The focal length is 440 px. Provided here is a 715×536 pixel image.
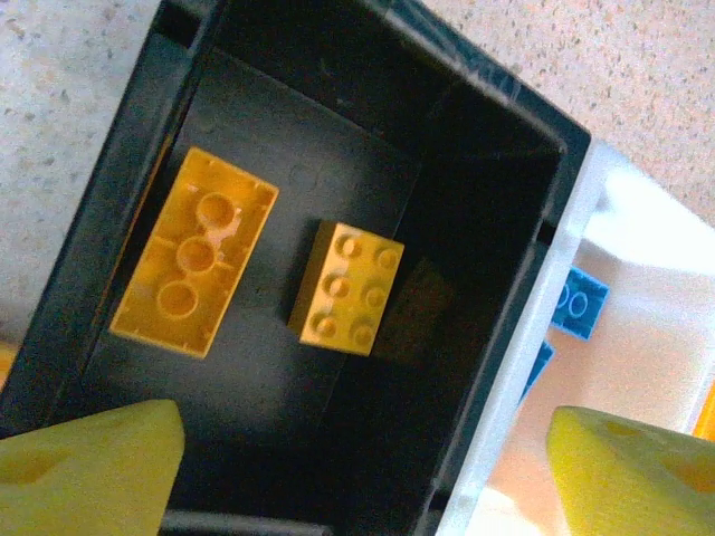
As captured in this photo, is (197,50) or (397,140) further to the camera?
(397,140)

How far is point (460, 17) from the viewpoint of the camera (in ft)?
0.65

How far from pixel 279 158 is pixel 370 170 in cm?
3.9

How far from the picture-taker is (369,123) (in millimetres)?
175

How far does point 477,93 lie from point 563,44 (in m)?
0.14

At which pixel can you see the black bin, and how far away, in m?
(525, 112), 0.125 m

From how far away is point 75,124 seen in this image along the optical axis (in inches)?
5.69

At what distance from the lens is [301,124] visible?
0.17 m

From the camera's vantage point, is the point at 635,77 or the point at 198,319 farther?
the point at 635,77

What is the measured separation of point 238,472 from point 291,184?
4.57 inches

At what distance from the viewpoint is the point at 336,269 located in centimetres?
16.7

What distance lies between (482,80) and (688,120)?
239mm

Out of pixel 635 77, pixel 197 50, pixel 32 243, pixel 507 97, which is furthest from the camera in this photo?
pixel 635 77

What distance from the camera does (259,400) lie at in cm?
18.4

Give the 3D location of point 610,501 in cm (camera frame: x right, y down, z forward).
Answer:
(4.2, 3.9, 7.1)

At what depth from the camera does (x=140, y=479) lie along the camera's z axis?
7.8 centimetres

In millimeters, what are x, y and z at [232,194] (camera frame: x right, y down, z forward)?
(-42, -24, 147)

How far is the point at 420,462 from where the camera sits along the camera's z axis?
0.461ft
